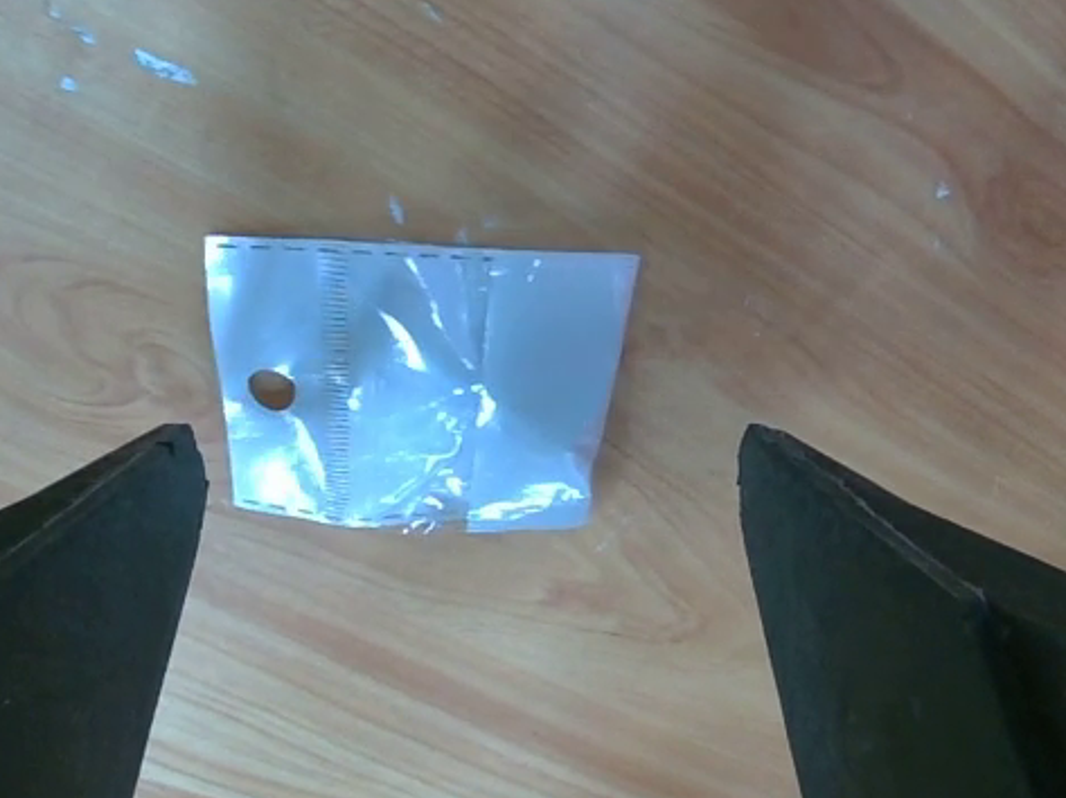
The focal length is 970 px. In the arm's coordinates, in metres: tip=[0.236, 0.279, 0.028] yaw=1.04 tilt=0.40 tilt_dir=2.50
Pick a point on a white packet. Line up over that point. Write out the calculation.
White packet: at (418, 361)
Where the gripper would land: (431, 417)
Error right in the image ≈ -0.002 m
Error up in the image ≈ 0.009 m
Image right, in the arm's axes = (cos(yaw), sin(yaw)) = (cos(1.04), sin(1.04)) = (0.506, 0.862)
Image up, in the arm's axes = (-sin(yaw), cos(yaw)) = (-0.862, 0.506)
Move = error right × image right + error up × image up = -0.002 × (0.506, 0.862) + 0.009 × (-0.862, 0.506) = (-0.009, 0.003) m
Target = tip + move = (0.236, 0.279) + (-0.009, 0.003) = (0.227, 0.282) m
Distance to move = √((-0.009)² + 0.003²) = 0.009 m
Lined up already (within 0.02 m)? 0.009 < 0.02, so yes
